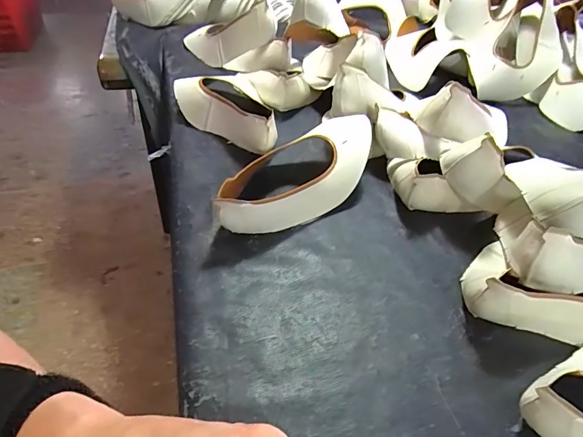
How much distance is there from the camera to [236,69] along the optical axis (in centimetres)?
83.6

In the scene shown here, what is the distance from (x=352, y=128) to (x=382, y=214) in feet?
0.409

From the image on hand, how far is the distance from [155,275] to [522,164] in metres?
1.116

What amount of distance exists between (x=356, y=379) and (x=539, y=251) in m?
0.220

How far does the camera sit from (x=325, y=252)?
1.610ft

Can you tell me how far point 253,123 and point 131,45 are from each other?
0.545 m

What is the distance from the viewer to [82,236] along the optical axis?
1.479 m

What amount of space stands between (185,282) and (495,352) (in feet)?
1.082

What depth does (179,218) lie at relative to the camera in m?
0.520

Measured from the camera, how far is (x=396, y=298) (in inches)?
17.83

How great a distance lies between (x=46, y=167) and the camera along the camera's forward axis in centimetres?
175.9

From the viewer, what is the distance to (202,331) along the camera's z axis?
40.5 cm

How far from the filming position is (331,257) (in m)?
0.486

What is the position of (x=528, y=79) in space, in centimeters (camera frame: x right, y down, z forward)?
(43.2, -25.4, 74.6)

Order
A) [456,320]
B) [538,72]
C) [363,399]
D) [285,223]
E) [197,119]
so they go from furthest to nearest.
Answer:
1. [538,72]
2. [197,119]
3. [285,223]
4. [456,320]
5. [363,399]

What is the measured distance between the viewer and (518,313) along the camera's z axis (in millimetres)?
406

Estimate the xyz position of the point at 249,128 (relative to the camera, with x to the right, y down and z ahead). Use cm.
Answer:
(-6.0, -12.8, 58.7)

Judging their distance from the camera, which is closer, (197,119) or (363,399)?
(363,399)

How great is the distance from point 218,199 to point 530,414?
34.6 cm

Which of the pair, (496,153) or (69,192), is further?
(69,192)

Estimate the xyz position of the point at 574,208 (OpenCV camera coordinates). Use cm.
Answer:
(28.1, -1.0, 40.7)

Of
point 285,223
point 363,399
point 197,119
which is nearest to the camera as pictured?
point 363,399

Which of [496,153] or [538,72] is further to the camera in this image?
[538,72]
